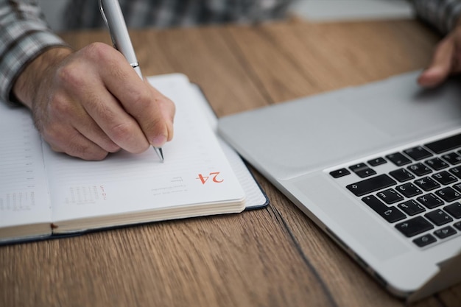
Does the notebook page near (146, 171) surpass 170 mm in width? No
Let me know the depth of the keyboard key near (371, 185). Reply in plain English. 540 mm or so.
